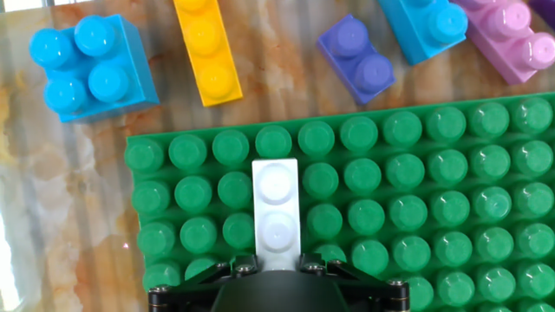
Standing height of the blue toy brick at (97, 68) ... 2 inches
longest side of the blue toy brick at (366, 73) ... 2 inches
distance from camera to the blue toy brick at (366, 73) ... 11 inches
